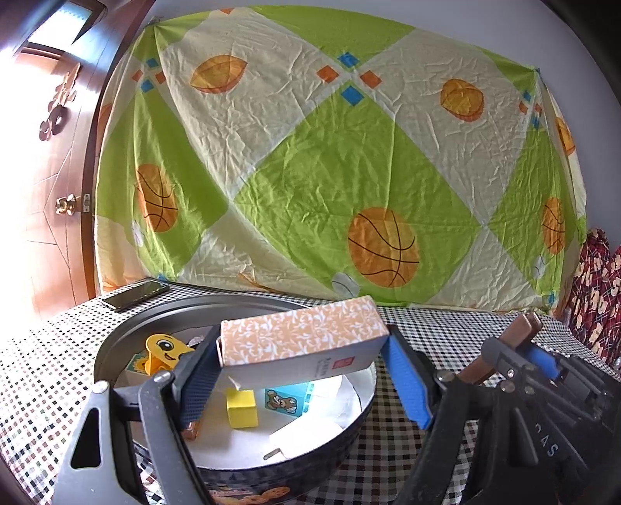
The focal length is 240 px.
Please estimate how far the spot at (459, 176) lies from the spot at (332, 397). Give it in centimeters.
About 47.2 centimeters.
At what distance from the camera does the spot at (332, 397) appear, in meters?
Somewhere near 0.219 meters.
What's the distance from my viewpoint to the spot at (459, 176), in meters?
0.394 meters from the camera.
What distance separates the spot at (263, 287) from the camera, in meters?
Roughly 0.513 meters from the viewpoint.
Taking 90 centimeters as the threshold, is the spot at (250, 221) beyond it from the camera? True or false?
False.
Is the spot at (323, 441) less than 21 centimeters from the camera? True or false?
True.
